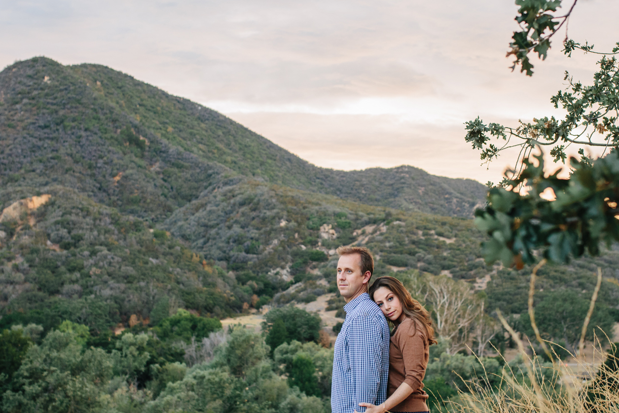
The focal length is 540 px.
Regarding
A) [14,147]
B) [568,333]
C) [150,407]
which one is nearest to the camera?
[150,407]

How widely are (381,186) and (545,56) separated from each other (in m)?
63.9

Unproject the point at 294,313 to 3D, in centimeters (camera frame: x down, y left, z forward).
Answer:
(469, 60, 2433)

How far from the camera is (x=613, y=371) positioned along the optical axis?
153 inches

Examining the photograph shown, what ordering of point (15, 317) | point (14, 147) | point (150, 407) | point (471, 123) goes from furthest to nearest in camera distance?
point (14, 147)
point (15, 317)
point (150, 407)
point (471, 123)

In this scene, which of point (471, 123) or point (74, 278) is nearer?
point (471, 123)

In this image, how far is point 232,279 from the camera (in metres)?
35.0

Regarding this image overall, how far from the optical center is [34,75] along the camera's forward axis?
58.1 meters

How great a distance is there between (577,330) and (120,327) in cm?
2013

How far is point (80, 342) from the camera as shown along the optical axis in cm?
2044

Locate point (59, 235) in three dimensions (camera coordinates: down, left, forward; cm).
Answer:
(156, 1375, 3207)

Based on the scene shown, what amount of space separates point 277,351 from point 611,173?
755 inches

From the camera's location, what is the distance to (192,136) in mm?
62434

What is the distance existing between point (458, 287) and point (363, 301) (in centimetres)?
2154

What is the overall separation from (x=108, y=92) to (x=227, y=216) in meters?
28.0

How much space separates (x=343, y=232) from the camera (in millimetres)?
39531

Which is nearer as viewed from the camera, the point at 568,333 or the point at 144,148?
the point at 568,333

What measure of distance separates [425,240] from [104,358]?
75.1ft

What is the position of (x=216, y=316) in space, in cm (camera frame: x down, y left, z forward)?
(574, 481, 2963)

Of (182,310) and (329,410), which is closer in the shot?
(329,410)

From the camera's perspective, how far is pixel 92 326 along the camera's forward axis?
25.2m

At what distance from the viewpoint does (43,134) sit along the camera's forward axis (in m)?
50.0

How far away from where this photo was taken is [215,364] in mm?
16193
